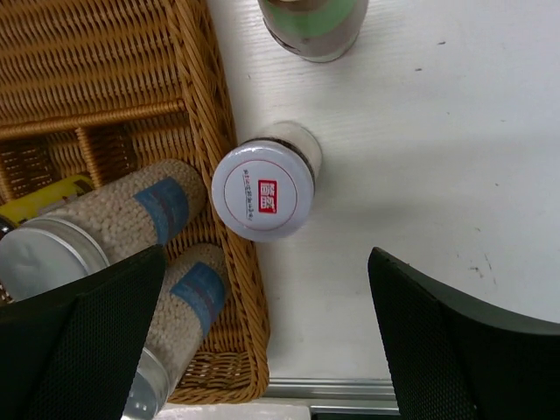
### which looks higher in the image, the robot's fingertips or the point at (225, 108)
The point at (225, 108).

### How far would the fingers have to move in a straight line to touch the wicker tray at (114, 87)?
22.8 centimeters.

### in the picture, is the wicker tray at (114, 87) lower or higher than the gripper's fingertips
Higher.

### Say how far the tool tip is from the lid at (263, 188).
6.3 centimeters.

